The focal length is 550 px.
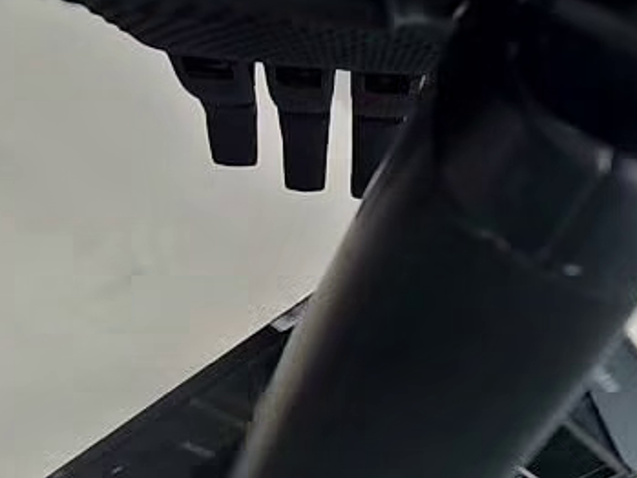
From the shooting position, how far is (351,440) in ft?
0.206

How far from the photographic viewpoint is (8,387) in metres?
0.552

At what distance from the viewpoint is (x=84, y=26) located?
0.332m

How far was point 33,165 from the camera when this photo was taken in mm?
395

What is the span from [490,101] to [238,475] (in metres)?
0.064

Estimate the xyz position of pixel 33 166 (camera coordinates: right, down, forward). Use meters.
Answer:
(-0.188, -0.049, 0.395)

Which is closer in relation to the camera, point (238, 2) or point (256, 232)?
point (238, 2)

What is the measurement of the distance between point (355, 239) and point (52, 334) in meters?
0.509

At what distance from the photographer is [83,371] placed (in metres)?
0.545

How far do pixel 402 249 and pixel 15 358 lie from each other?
55.3cm

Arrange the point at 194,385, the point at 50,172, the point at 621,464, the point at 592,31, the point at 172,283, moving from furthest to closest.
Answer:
the point at 621,464 → the point at 194,385 → the point at 172,283 → the point at 50,172 → the point at 592,31

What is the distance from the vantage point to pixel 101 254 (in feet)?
1.482

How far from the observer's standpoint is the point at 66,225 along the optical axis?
431 millimetres

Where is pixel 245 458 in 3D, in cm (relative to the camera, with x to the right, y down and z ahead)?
(-1.0, 3.1, 8.2)

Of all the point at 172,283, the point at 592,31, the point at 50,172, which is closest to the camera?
the point at 592,31

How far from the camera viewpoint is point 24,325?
0.499 meters

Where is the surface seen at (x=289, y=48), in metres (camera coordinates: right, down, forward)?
(-0.004, -0.026, 0.076)

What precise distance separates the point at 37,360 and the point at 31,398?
2.31 inches

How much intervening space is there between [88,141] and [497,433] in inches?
14.80

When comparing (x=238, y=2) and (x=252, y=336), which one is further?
(x=252, y=336)

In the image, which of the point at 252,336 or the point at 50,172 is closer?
the point at 50,172

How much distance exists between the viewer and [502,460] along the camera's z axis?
0.061m

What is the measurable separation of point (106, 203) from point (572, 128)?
0.411 metres
